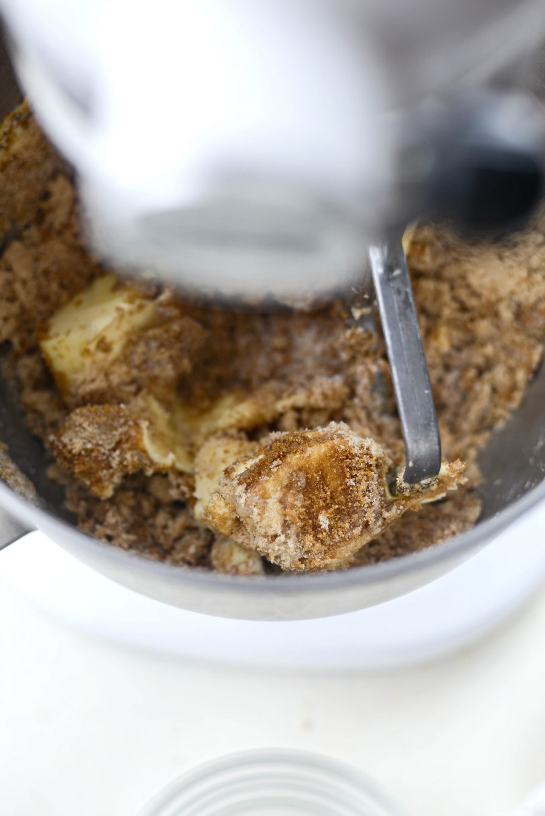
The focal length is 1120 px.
Q1. Estimate the actual length of the butter chunk at 314,496.
A1. About 90 millimeters

Q2. how far away is the butter chunk at 314,496 from the camera in this shot
A2. About 383 millimeters

